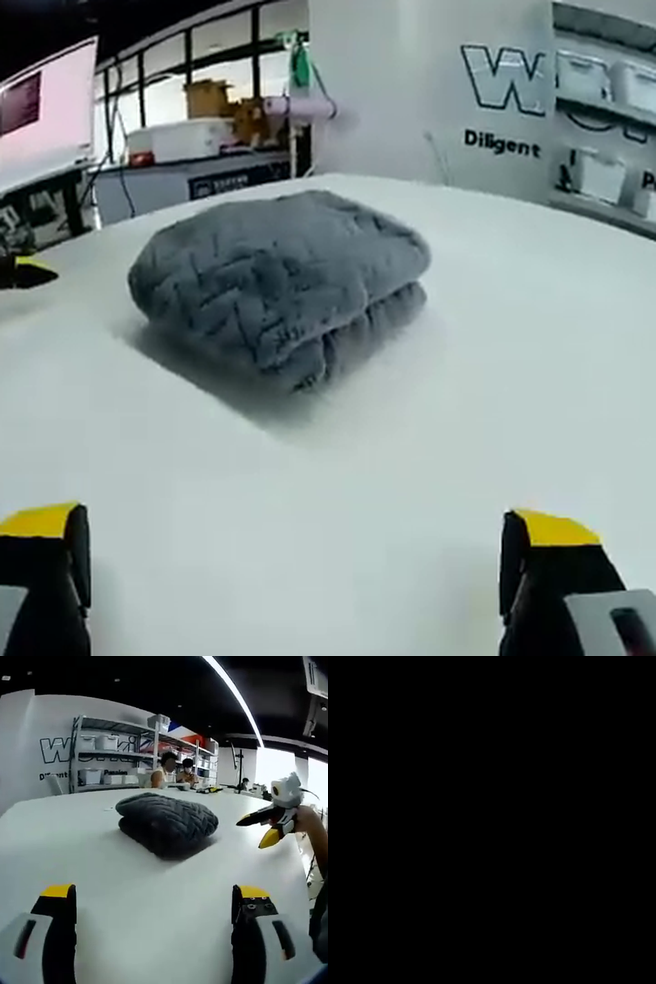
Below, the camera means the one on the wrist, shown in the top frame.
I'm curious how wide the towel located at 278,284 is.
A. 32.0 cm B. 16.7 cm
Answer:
B
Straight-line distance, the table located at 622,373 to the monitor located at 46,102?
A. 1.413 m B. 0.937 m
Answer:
B
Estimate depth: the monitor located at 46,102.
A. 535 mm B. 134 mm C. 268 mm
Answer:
A
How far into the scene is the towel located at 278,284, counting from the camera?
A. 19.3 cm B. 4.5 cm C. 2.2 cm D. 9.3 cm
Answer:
A
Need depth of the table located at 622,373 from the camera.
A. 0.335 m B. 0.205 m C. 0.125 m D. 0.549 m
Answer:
B
